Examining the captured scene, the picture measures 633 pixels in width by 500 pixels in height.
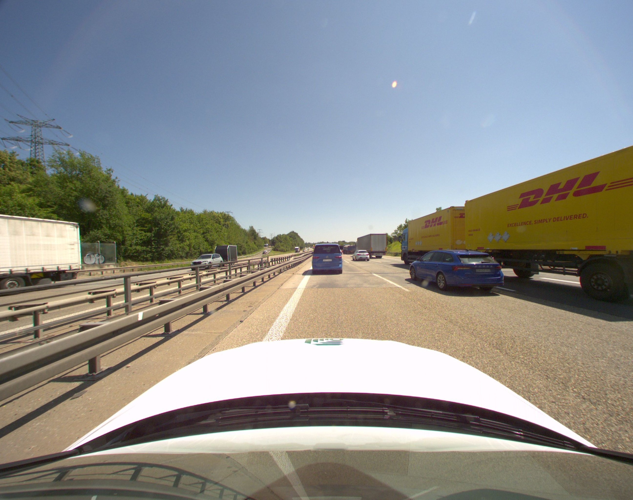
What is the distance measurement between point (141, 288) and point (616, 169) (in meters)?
13.3

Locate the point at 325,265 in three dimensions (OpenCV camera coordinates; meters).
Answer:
(0.25, 0.95, 13.93)

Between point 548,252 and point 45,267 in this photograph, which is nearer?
point 548,252

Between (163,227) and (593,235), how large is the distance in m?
47.2

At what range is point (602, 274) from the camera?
6.64 m

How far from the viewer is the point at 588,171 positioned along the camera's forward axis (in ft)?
22.5

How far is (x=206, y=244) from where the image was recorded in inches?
2388

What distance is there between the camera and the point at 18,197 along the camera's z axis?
2235 centimetres

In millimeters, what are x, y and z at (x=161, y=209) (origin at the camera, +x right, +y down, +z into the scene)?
(-26724, -6519, 39596)

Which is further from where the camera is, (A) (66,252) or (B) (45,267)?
(A) (66,252)

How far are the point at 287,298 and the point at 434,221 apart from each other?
1338 cm

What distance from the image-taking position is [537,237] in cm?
854

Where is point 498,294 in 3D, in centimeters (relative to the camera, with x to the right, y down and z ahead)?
(575, 145, 766)

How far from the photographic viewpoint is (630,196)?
19.4ft

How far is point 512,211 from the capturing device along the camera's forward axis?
9.63m

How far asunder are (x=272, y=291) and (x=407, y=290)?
15.9 feet

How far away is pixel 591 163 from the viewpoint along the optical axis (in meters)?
6.76

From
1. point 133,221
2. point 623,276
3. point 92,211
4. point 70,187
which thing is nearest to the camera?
point 623,276

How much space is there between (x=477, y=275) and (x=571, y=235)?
318 cm

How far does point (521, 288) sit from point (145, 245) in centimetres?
4471

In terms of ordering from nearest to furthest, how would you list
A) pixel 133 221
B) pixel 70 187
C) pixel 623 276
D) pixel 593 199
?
pixel 623 276, pixel 593 199, pixel 70 187, pixel 133 221

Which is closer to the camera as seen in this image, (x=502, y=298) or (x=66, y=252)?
(x=502, y=298)

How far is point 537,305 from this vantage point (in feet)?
20.0
